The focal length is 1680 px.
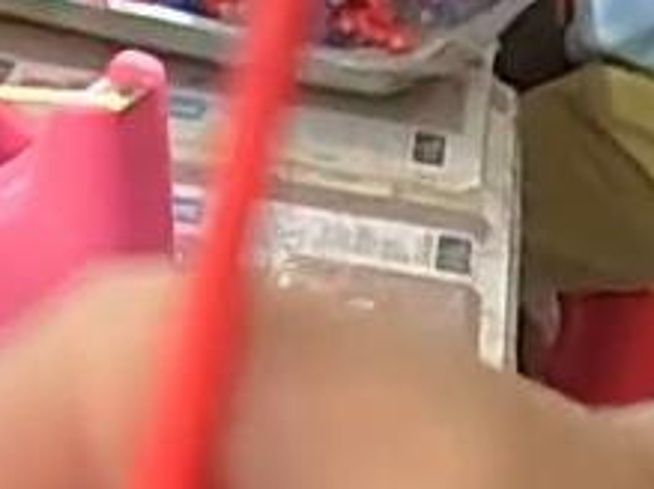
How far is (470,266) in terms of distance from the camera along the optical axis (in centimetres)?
65.1

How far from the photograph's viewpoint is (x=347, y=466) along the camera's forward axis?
147 millimetres

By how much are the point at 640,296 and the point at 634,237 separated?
0.411ft

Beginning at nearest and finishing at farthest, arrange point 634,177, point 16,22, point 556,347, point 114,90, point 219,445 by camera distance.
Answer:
1. point 219,445
2. point 114,90
3. point 16,22
4. point 634,177
5. point 556,347

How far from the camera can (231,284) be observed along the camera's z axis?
0.149m

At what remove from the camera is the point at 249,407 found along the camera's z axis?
5.76 inches

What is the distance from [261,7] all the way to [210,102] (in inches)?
2.17

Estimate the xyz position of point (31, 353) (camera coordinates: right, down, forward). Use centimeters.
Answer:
(-2.5, 0.9, 14.0)

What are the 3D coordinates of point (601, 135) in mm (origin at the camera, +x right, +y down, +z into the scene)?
(188, -75, 1189)

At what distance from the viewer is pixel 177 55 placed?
725 millimetres

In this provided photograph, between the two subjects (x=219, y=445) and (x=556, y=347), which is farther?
(x=556, y=347)

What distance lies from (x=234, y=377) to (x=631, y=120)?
1.076m

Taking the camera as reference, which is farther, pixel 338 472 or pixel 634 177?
pixel 634 177

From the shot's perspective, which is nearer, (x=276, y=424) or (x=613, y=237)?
(x=276, y=424)

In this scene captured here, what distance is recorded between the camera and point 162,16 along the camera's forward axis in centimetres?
70.3

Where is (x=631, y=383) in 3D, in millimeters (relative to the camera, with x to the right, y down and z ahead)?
(235, 108, 1330)

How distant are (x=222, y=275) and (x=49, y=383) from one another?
19mm

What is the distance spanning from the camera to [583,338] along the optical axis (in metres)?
1.322

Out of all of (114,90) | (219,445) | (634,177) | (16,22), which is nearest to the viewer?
(219,445)

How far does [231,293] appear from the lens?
5.84 inches

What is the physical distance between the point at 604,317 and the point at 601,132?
0.619 feet

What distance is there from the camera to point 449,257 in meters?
0.647

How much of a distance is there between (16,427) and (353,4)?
671mm
